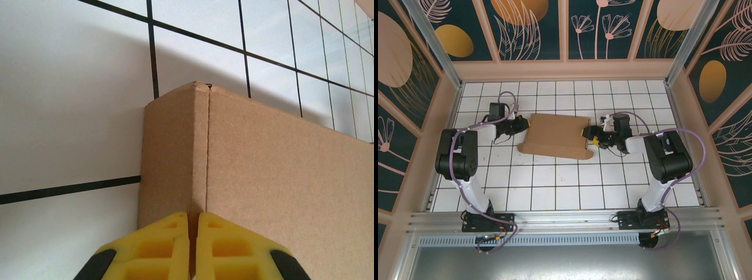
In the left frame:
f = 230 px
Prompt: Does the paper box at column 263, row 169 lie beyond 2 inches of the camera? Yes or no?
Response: Yes.

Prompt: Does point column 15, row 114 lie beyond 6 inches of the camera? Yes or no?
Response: No.

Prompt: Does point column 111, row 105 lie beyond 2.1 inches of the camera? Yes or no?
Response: Yes.

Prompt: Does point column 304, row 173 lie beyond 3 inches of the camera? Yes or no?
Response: Yes.

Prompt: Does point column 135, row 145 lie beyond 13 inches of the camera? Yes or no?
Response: No.

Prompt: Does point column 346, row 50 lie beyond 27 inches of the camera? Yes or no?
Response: No.

